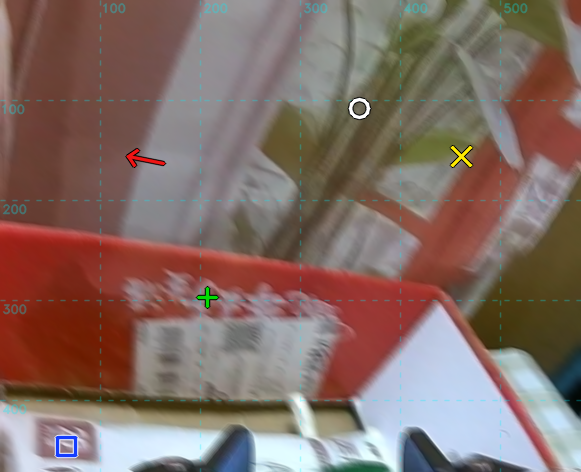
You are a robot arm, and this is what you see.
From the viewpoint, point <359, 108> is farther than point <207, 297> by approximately thirteen centimetres.
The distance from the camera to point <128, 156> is thirty-nine centimetres.
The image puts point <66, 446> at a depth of twenty-one centimetres.
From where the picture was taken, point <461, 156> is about forty-six centimetres away.
